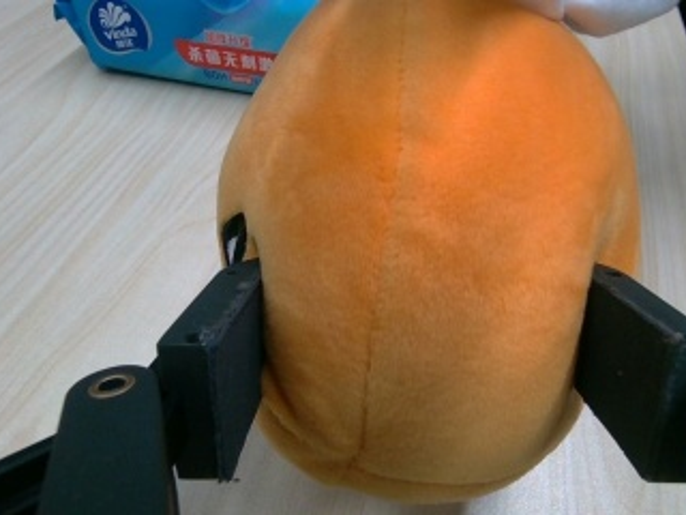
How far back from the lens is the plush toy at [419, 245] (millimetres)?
67 millimetres

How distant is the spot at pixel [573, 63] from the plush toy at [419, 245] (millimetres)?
46 millimetres

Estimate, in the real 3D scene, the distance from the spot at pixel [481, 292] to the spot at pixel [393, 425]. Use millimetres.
25 millimetres

